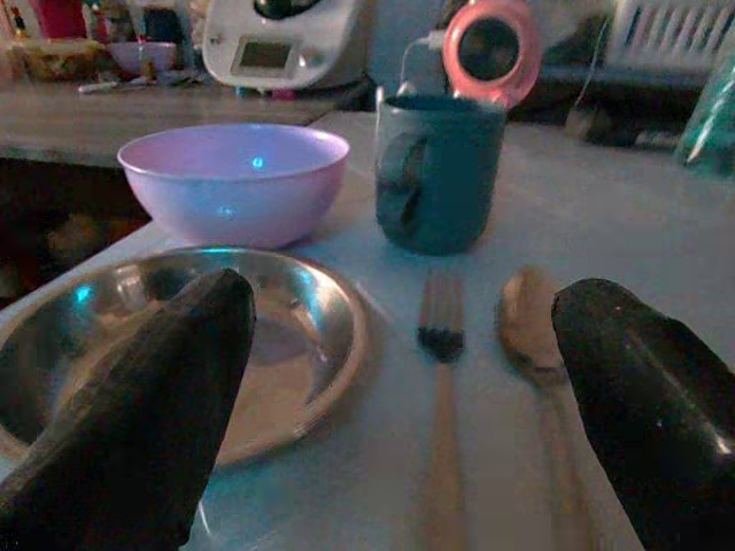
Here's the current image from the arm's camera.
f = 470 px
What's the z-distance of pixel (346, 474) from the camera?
Approximately 154mm.

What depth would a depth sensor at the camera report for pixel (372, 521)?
Approximately 141mm.

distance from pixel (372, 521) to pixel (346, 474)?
Approximately 18mm.

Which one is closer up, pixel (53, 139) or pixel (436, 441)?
Pixel (436, 441).

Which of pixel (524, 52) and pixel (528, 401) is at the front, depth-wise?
Pixel (528, 401).

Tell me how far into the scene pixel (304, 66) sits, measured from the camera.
Approximately 763mm.

